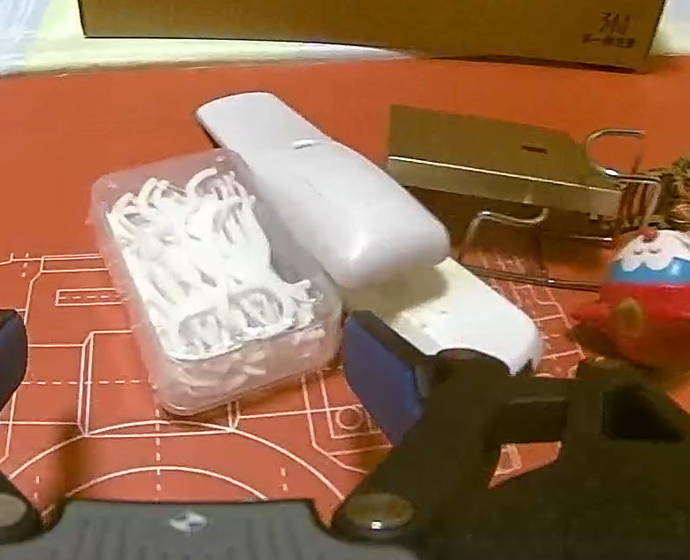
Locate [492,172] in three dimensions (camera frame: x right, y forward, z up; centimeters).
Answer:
(5.2, 22.5, 3.5)

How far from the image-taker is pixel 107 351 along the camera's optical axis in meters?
0.201

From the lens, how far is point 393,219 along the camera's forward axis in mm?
195

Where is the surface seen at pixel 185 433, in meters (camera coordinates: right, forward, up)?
(-0.045, 0.187, -0.046)

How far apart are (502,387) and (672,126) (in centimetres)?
29.7

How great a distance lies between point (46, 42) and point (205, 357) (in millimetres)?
236

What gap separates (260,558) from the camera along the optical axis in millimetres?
60

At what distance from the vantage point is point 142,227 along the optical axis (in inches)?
8.05

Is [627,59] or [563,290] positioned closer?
[563,290]

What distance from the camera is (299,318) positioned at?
0.634ft

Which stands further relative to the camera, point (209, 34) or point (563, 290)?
point (209, 34)

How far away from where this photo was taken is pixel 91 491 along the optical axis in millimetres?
169

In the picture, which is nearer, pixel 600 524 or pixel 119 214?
pixel 600 524

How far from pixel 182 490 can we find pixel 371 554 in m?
0.126

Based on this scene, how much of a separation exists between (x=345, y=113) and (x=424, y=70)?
0.064 metres

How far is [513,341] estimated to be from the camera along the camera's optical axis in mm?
205

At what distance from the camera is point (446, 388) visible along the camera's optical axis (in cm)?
9.8

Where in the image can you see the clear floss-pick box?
[213,276]
